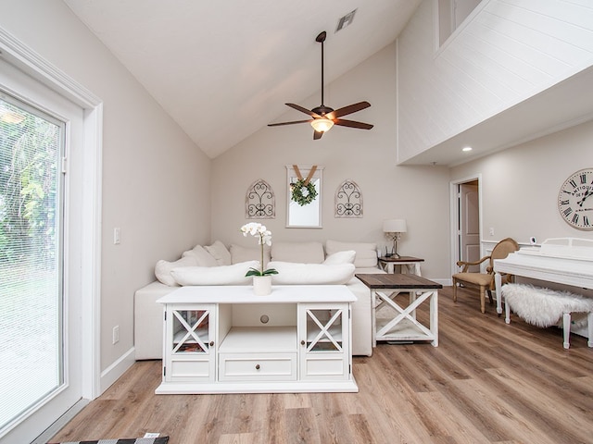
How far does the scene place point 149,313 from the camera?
2307 millimetres

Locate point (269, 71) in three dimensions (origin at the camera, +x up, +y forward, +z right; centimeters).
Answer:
(186, 350, -34)

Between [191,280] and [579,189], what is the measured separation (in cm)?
412

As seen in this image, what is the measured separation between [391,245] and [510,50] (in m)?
3.37

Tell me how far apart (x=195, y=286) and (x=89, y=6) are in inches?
76.2

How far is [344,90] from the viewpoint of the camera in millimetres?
5344

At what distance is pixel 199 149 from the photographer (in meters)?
4.39

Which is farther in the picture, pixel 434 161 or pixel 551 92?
pixel 434 161

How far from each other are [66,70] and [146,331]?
6.24 ft

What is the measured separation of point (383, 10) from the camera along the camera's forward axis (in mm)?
4008

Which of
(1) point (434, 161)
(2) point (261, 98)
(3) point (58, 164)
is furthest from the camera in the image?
(1) point (434, 161)

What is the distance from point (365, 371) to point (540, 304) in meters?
2.05

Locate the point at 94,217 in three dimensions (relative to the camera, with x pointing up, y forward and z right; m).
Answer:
(0.03, 1.83, -1.31)

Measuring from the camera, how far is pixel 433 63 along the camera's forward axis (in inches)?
156

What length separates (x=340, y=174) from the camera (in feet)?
17.4

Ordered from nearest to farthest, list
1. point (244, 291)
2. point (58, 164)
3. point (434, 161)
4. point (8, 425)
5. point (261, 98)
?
point (8, 425)
point (58, 164)
point (244, 291)
point (261, 98)
point (434, 161)

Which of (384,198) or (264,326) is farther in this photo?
(384,198)

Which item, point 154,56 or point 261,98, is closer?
point 154,56

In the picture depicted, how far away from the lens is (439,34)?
3.84 meters

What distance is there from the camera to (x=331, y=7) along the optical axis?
3.12 metres

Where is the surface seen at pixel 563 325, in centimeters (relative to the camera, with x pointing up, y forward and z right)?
(-98, 268, 252)

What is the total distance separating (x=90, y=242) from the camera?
1817mm

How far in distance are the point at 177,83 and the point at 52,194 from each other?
157cm
